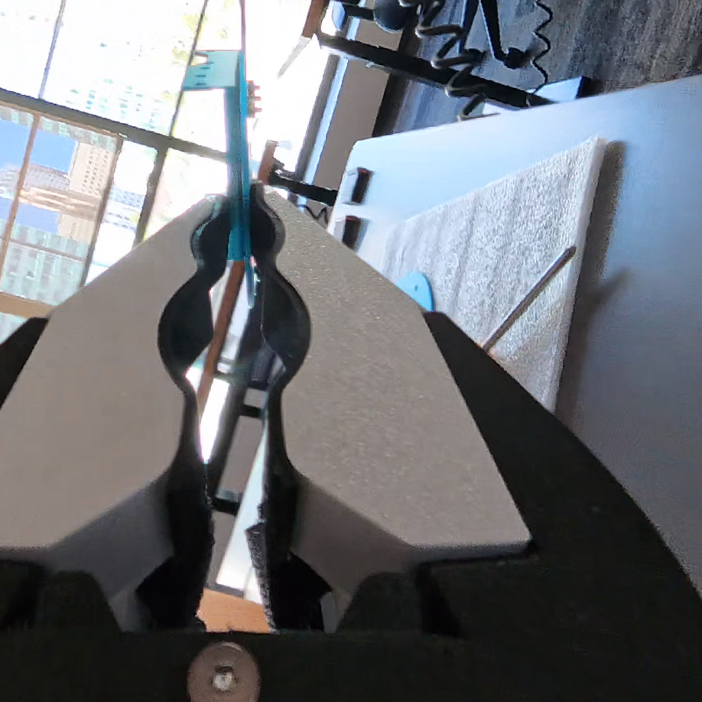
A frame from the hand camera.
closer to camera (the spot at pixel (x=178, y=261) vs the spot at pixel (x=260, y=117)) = spot at pixel (x=178, y=261)
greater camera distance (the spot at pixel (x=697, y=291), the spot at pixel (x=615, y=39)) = spot at pixel (x=615, y=39)
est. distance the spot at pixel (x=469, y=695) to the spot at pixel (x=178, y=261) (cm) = 7.4
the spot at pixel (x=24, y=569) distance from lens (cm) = 6.2
